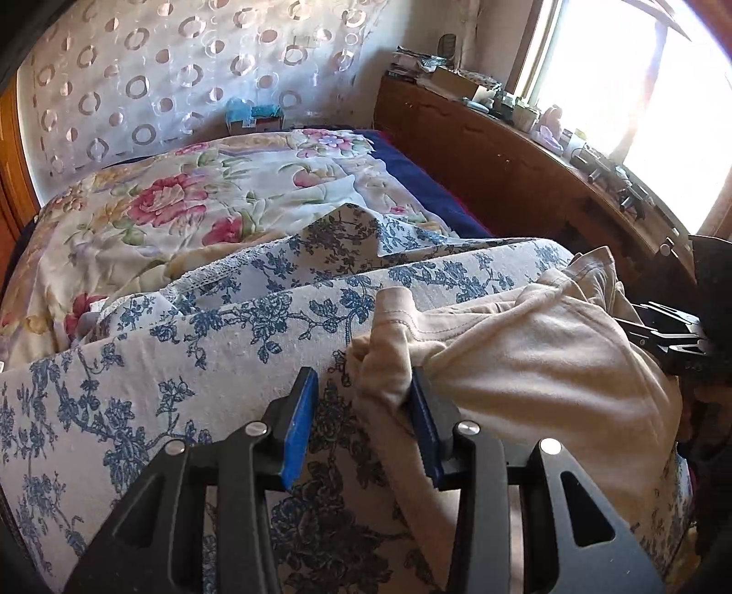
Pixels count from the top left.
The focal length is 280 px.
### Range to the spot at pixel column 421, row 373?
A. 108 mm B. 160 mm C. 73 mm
A

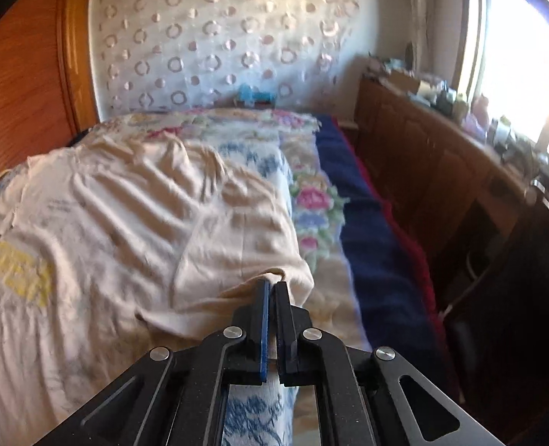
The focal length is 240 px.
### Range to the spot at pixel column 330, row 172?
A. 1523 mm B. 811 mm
B

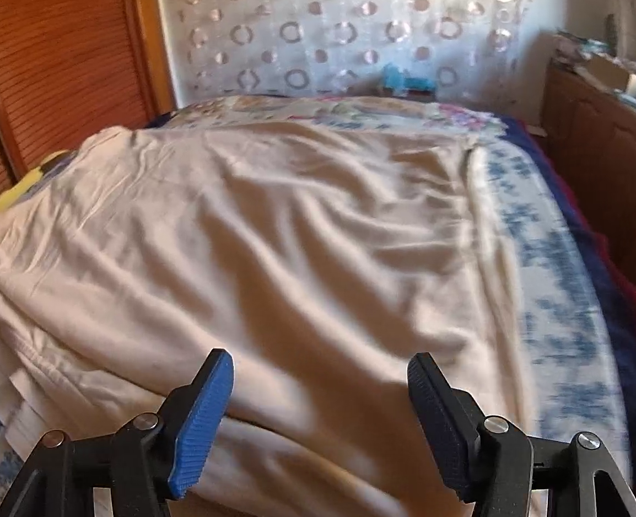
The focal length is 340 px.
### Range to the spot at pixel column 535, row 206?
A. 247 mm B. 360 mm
A

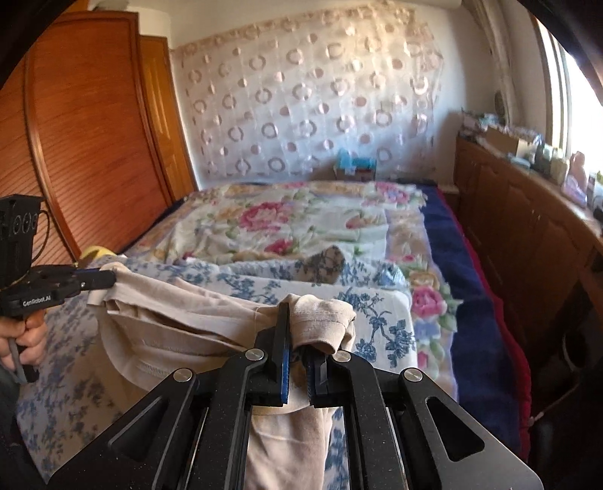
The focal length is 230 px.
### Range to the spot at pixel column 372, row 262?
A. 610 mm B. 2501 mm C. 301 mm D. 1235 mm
A

